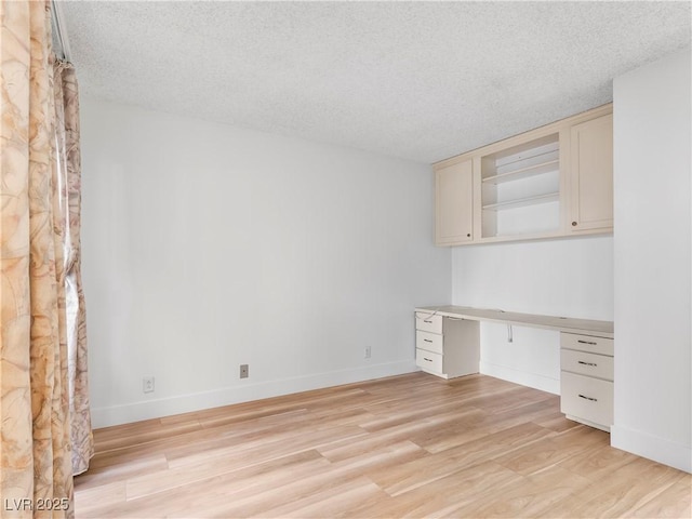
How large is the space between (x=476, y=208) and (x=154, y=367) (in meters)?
3.38

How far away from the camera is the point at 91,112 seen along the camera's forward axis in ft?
9.61

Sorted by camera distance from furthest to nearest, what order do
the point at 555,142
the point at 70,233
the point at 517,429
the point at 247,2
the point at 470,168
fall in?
1. the point at 470,168
2. the point at 555,142
3. the point at 517,429
4. the point at 70,233
5. the point at 247,2

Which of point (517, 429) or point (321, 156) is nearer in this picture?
point (517, 429)

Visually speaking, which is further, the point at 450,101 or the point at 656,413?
the point at 450,101

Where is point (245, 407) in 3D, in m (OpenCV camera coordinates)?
(-0.86, 1.27, 3.39)

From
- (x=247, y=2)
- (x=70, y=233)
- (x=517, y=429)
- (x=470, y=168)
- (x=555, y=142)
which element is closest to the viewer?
(x=247, y=2)

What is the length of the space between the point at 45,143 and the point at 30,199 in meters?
0.17

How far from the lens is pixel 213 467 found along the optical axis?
2.37 metres

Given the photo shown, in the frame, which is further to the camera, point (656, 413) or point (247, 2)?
point (656, 413)

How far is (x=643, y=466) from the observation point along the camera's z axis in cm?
235

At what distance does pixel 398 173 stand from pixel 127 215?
109 inches

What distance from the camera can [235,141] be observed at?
3.51 m

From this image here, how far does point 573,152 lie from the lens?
3.23 m

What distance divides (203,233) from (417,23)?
7.52 feet

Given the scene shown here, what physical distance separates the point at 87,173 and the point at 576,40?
3340mm

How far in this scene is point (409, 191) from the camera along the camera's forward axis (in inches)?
179

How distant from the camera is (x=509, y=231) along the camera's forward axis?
416cm

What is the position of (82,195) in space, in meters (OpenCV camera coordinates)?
(-1.95, -0.48, 2.91)

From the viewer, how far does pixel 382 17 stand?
6.53 feet

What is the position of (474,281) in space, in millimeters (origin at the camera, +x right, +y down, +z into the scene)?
(1509, 261, 4629)

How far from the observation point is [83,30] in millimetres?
2105

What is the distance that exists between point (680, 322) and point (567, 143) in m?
1.67
